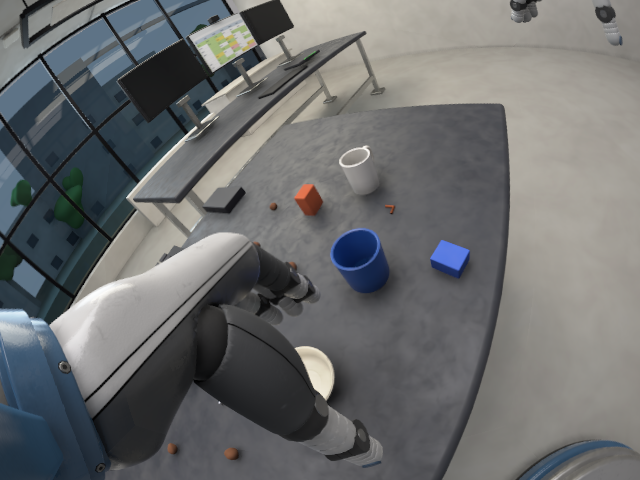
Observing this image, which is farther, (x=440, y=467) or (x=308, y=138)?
(x=308, y=138)

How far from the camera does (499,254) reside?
0.36 meters

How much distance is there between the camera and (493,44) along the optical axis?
103.17 inches

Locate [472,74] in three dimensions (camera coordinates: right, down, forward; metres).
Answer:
(1.665, -1.807, 2.289)

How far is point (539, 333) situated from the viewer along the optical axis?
0.79 meters

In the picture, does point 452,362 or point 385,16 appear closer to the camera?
point 452,362

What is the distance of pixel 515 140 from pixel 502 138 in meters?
1.39

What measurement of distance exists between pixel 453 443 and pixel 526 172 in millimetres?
1618

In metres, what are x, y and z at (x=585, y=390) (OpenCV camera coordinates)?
(0.973, 0.552, 0.551)

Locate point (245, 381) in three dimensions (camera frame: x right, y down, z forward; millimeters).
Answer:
(-28, 53, 91)

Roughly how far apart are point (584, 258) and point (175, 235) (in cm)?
325.4

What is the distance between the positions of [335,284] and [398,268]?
4.31 inches

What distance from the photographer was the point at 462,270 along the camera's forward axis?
14.38 inches

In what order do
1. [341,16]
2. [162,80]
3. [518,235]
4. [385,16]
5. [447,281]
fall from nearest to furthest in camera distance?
[447,281] → [518,235] → [162,80] → [385,16] → [341,16]

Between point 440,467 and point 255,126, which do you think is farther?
point 255,126

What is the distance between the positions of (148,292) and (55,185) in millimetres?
3617

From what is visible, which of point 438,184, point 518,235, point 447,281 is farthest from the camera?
point 518,235

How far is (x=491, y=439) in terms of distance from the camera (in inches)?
25.36

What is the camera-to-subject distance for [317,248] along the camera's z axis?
534 millimetres

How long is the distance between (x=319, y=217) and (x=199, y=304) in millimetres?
504

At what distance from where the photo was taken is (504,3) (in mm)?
2036

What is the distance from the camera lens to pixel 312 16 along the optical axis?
138.17 inches

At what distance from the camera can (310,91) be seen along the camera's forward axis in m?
3.86
